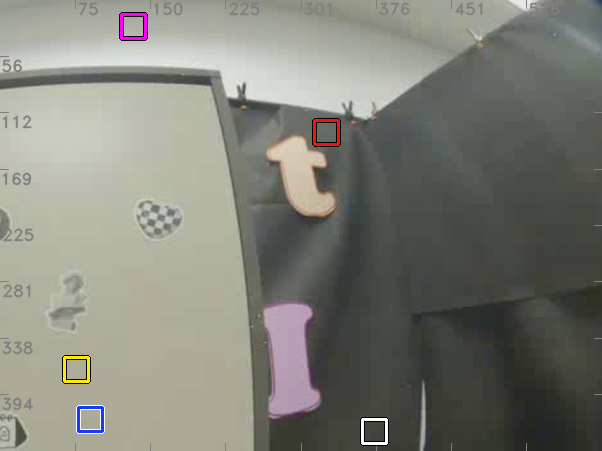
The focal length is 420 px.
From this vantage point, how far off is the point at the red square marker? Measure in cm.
~137.2 cm
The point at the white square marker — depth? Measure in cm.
~104.9 cm
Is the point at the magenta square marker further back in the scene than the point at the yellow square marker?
yes
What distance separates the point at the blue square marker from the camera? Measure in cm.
~32.0 cm
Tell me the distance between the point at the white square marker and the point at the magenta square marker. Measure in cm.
~199.2 cm
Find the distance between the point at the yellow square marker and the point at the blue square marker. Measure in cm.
~6.1 cm
